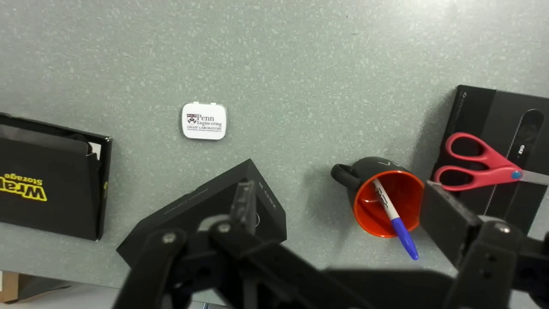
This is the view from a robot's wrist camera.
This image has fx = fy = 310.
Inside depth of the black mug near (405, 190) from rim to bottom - 3 inches
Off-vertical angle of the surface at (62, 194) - 75 degrees
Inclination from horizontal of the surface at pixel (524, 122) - 3 degrees
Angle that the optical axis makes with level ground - 73 degrees
